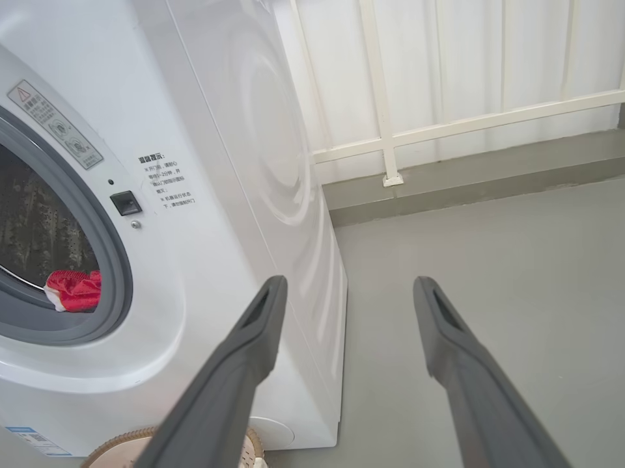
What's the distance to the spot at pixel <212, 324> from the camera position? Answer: Maybe 349 mm.
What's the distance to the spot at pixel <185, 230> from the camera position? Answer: Maybe 289 mm.
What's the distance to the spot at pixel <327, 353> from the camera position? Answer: Maybe 510 mm.
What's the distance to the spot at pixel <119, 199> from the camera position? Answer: Maybe 302 mm.
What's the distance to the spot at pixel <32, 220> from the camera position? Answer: Maybe 550 mm.
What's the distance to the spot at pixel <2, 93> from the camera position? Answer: Maybe 264 mm.
